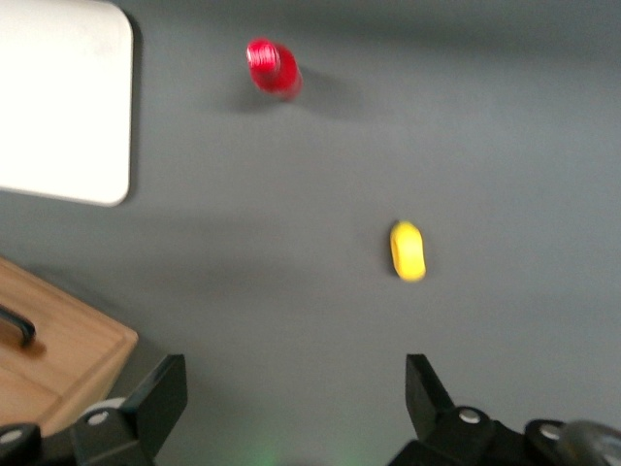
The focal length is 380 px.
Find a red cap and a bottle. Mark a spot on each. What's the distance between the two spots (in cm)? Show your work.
Red cap: at (262, 53), depth ≈ 32.0 cm
Bottle: at (275, 72), depth ≈ 34.1 cm
Difference in the image plane ≈ 1.1 cm
Depth difference = 34.1 - 32.0 = 2.1 cm
Total distance = √(difference in the image plane² + depth difference²) = √(1.1² + 2.1²) = 2.4 cm
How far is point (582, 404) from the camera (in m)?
0.631
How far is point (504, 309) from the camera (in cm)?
58.6
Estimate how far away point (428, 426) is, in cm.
10.6
